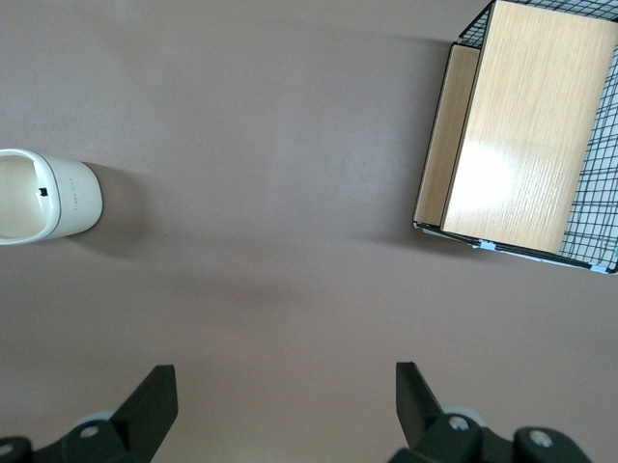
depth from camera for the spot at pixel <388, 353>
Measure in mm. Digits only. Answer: 658
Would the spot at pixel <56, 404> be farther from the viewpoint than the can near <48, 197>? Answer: Yep
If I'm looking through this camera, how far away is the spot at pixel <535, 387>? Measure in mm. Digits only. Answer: 661
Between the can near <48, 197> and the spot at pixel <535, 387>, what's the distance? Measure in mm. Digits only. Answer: 842
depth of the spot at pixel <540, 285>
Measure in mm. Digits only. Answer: 638
